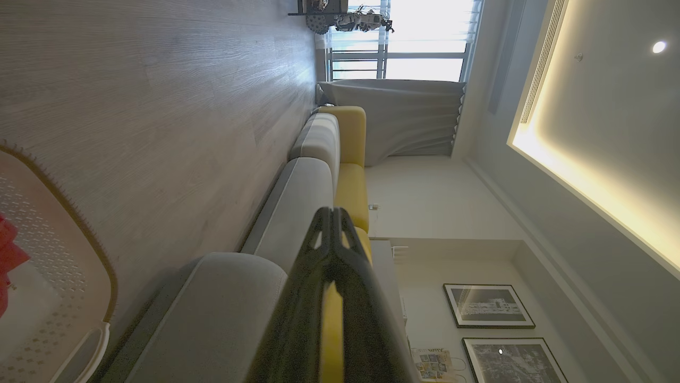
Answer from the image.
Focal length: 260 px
camera-to-pixel <53, 301> distance (cm):
35
camera-to-pixel <66, 326> distance (cm):
33
camera-to-pixel <548, 31> distance (cm):
260
